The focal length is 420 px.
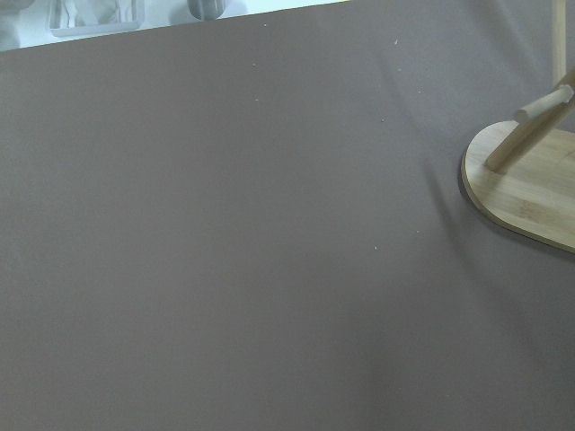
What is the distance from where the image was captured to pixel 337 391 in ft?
1.190

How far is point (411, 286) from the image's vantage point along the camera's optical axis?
15.68 inches

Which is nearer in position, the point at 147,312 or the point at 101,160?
the point at 147,312

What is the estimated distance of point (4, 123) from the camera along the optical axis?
0.447m

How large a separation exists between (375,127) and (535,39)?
0.817 ft

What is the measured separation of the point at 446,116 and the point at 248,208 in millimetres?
246

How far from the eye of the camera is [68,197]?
419 mm

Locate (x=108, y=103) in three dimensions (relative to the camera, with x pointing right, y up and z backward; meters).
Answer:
(-0.198, 0.126, -0.461)

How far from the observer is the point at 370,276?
15.77 inches

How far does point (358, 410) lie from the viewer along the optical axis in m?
0.357

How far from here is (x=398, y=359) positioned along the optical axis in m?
0.374

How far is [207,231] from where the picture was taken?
1.349 feet

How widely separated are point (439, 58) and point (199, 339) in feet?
1.366

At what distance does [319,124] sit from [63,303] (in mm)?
311

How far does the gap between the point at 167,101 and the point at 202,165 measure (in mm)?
92

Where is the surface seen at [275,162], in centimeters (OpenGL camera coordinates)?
(-1.3, 5.8, -44.1)

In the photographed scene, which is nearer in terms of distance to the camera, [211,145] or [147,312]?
[147,312]

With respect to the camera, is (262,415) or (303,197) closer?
(262,415)

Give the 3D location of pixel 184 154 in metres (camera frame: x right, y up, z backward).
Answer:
(-0.109, 0.067, -0.441)

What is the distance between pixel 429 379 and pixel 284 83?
34.1cm

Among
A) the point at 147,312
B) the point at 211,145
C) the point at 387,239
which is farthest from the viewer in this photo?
the point at 211,145

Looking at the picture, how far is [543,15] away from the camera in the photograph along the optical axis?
531 mm

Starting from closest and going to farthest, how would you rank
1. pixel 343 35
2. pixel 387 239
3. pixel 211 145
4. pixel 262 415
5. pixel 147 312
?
1. pixel 262 415
2. pixel 147 312
3. pixel 387 239
4. pixel 211 145
5. pixel 343 35
